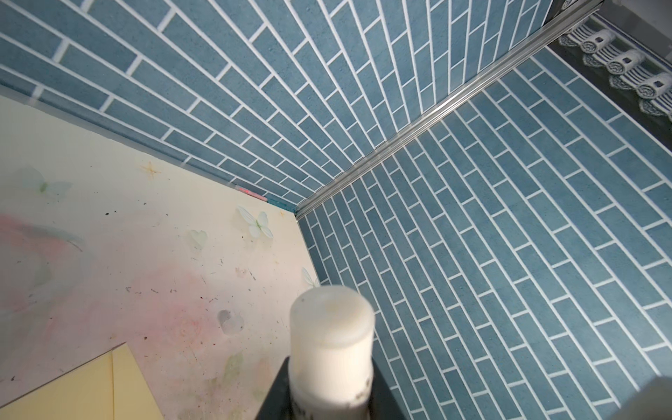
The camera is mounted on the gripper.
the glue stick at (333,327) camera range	5.9 centimeters
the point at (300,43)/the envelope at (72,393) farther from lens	the point at (300,43)
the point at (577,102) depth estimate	56.5 centimeters
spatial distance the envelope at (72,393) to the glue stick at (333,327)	32.4 centimeters
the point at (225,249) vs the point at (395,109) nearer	the point at (225,249)
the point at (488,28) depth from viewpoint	53.6 centimeters
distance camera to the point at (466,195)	64.5 centimeters
